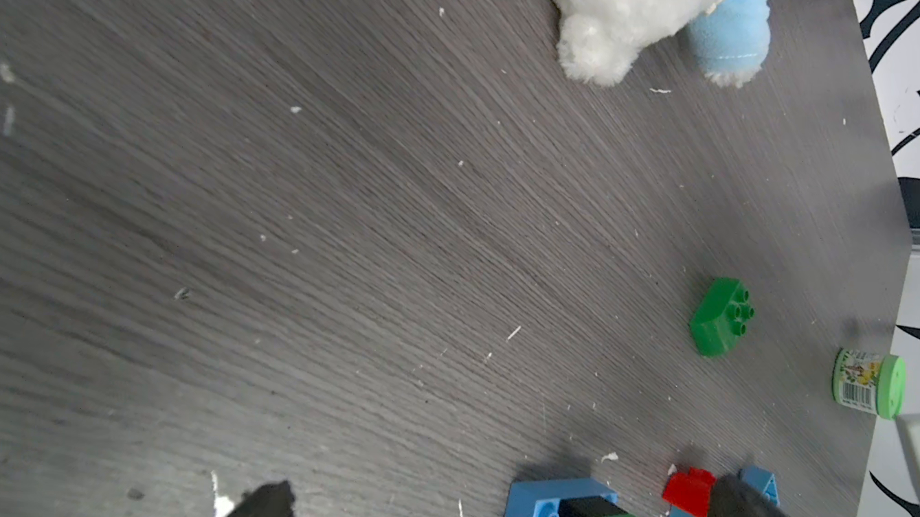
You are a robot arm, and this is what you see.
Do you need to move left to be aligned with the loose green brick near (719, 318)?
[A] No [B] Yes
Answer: A
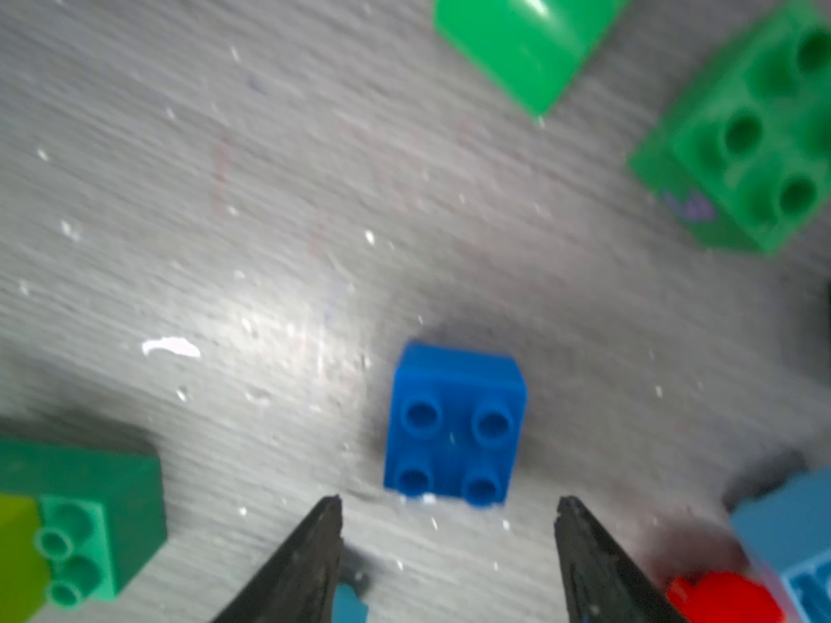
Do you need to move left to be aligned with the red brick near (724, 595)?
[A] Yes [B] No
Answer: B
